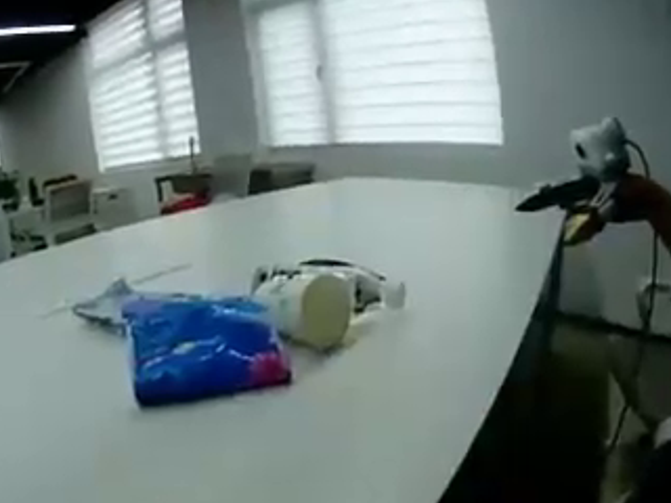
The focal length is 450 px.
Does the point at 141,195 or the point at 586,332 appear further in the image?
the point at 141,195

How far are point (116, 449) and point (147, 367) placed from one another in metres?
0.079

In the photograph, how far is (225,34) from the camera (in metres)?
3.136

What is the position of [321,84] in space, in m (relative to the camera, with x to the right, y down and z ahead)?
(-0.045, -1.120, 2.863)

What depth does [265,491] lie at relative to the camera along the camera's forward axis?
242 mm

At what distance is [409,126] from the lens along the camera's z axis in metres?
2.611

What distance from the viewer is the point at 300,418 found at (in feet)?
1.050

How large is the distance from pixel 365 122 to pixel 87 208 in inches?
85.72

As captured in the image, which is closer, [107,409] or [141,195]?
[107,409]

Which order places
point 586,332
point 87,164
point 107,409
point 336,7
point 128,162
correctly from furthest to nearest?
point 87,164 > point 128,162 > point 336,7 > point 586,332 > point 107,409

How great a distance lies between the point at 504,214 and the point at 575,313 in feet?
5.514

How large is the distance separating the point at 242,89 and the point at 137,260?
269.5 centimetres

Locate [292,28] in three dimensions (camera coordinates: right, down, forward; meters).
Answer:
(-0.214, -1.575, 2.854)

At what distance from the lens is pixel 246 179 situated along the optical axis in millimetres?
2596

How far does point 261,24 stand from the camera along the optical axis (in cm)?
298.2

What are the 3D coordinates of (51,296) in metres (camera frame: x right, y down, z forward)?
(-0.464, 0.066, 0.624)

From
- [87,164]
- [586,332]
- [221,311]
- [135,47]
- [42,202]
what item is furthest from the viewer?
[87,164]

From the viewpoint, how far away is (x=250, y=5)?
2977 millimetres

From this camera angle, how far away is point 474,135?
2404mm

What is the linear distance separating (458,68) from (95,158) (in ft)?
13.579

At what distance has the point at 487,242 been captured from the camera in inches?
33.27

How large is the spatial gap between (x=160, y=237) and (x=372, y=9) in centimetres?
223.8
